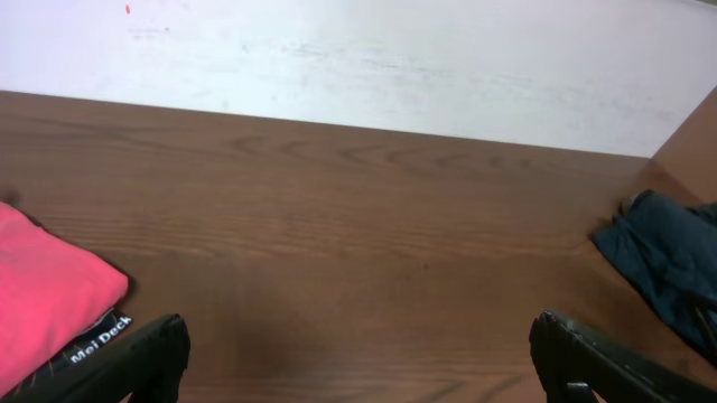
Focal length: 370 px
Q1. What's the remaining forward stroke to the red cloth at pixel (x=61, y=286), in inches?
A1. 7.8in

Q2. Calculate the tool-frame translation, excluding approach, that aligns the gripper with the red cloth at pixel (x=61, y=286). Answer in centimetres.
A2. 28.3cm to the left, 14.8cm down

